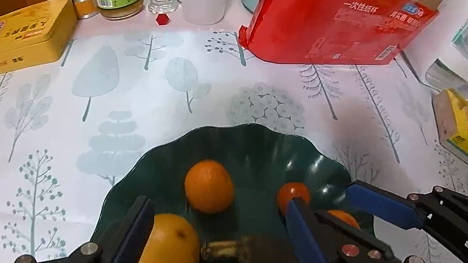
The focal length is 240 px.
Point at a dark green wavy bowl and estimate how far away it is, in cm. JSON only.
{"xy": [250, 133], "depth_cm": 20.7}
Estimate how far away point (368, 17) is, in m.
0.206
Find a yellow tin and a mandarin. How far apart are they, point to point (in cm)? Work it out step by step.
Yellow tin: at (21, 37), depth ≈ 21.5 cm
Mandarin: at (208, 192), depth ≈ 16.8 cm
Offset in the image plane ≈ 29.7 cm
Depth offset = 21.5 - 16.8 = 4.7 cm
Distance = sqrt(offset in the image plane^2 + depth offset^2) = sqrt(29.7^2 + 4.7^2) = 30.1 cm
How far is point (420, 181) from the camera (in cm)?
23.2
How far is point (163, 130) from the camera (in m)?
0.228
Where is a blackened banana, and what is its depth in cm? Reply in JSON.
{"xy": [258, 257], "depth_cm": 15.2}
